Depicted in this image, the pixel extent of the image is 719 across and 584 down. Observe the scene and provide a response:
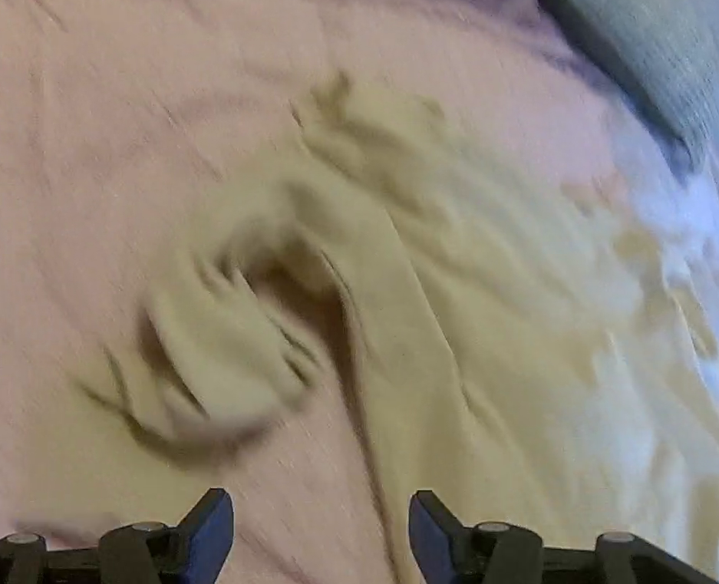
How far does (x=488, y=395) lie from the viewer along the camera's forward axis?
357 millimetres

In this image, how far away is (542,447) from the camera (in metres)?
0.355

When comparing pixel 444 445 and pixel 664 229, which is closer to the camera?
pixel 444 445

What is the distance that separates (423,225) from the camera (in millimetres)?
410

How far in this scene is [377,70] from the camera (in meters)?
0.505

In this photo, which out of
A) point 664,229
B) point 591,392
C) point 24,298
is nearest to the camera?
point 24,298

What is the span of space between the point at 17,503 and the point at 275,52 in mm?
406

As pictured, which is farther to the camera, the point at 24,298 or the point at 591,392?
the point at 591,392

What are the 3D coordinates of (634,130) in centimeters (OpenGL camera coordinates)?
(33.5, 20.8, -62.9)

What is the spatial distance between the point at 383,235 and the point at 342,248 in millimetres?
35

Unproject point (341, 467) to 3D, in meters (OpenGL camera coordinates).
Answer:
(-0.010, -0.097, -0.310)

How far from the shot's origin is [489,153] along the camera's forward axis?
0.478 metres

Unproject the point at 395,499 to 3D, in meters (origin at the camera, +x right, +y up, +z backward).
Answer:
(0.021, -0.117, -0.309)

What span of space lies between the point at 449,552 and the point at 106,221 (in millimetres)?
313

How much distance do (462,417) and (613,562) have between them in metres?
0.265

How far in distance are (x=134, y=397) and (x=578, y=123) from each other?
0.523 m

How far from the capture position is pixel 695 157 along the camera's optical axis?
2.091ft

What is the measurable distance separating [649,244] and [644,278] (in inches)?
2.02

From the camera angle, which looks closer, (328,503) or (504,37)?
(328,503)

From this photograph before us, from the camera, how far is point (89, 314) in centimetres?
29.7

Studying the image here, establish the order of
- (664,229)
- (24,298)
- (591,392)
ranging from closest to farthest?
(24,298) < (591,392) < (664,229)

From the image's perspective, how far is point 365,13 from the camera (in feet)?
1.784

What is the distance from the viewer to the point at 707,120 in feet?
2.023
